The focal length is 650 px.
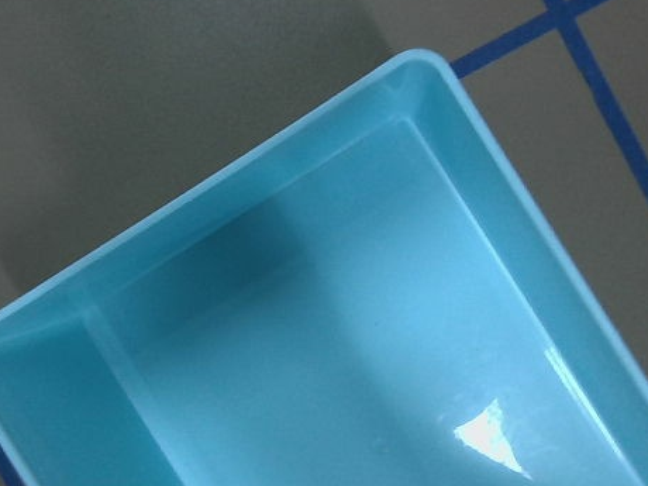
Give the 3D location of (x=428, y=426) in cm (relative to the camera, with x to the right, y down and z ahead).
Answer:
(5.8, 10.1, 35.9)

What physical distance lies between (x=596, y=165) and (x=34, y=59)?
1.020 ft

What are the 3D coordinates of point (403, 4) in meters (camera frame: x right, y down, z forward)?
(0.042, -0.125, 0.342)

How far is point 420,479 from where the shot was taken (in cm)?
36.1

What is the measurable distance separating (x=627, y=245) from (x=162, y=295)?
252mm

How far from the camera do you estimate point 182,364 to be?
0.36 meters

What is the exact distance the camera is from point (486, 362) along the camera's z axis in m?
0.35

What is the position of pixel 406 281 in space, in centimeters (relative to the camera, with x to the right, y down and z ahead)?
(4.4, 2.1, 35.2)

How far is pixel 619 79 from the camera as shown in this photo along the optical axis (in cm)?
33.8

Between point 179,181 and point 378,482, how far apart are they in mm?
201

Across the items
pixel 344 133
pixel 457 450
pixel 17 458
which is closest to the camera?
pixel 17 458

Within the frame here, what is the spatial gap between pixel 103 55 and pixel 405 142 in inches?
6.80

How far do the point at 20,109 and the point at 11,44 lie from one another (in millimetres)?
36

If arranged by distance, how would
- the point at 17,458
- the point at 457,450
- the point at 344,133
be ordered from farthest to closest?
the point at 457,450, the point at 344,133, the point at 17,458

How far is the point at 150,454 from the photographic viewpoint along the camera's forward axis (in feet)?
1.15

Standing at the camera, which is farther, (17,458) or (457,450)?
(457,450)

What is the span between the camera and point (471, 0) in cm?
34.0

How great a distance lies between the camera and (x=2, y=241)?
370mm

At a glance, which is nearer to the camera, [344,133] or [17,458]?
[17,458]

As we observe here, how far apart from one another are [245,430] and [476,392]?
0.425 feet

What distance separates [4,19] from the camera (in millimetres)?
360

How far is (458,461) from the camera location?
359 millimetres
